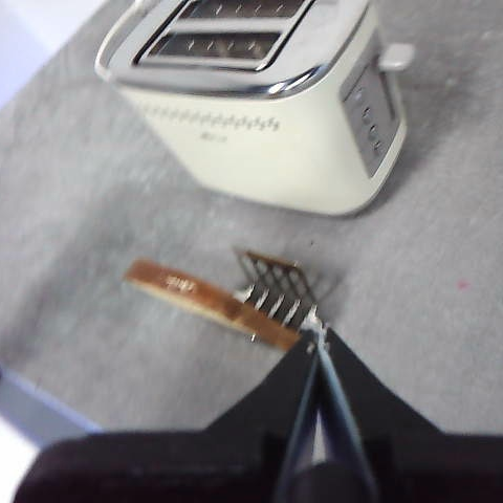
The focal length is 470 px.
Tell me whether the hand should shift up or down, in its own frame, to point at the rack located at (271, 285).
In the gripper frame, pointing straight at the rack located at (271, 285) requires the gripper to move down.
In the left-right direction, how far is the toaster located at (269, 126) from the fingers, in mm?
With respect to the gripper tips, the lateral displacement of the toaster located at (269, 126) is 40 mm to the left.
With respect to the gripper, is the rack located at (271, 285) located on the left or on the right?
Aligning the TCP with the rack located at (271, 285) requires a shift to the left.
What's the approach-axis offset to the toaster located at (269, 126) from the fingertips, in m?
The approach-axis offset between the TCP and the toaster located at (269, 126) is 0.287 m.
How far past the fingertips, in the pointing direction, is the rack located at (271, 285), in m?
Ignoring sideways offset, the rack located at (271, 285) is ahead of the fingertips along the gripper's axis by 0.325 m.
